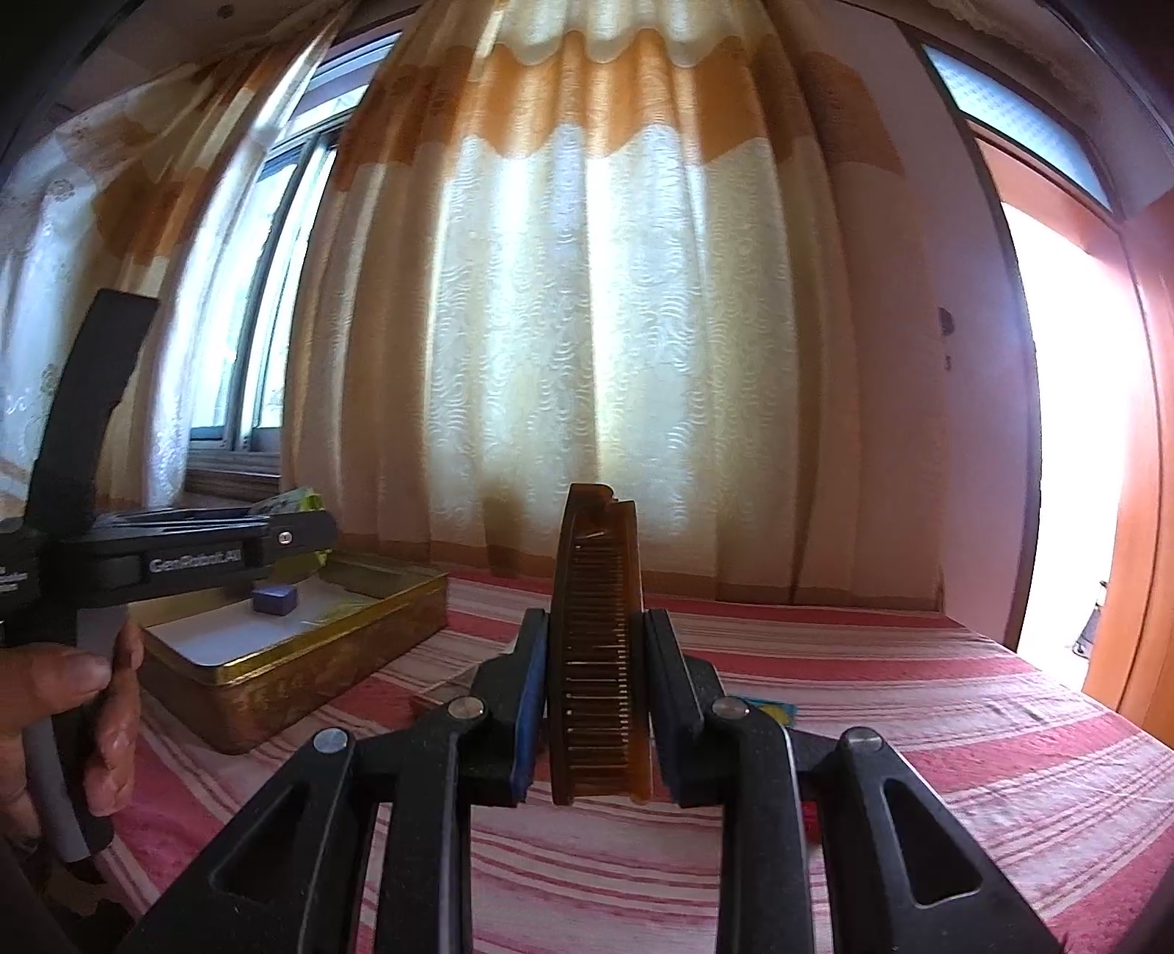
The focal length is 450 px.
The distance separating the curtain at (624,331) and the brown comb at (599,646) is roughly 537 millimetres.
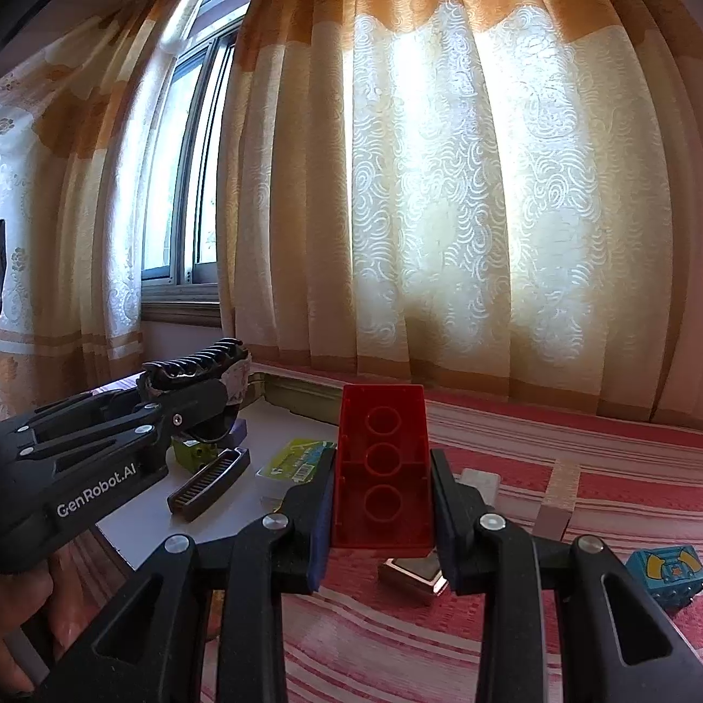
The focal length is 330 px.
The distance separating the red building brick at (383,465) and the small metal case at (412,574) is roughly 112 millimetres.
